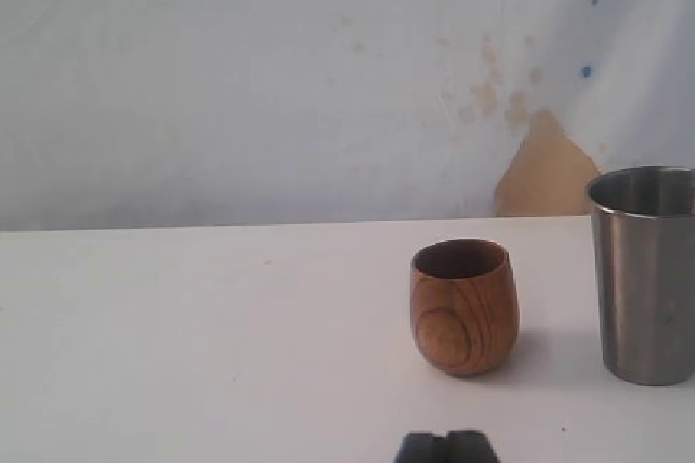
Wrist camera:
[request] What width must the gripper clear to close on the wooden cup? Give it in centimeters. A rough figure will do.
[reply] 7 cm
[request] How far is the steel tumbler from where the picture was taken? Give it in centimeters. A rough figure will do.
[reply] 41 cm
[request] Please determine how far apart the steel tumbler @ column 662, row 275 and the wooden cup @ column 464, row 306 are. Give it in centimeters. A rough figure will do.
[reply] 12 cm
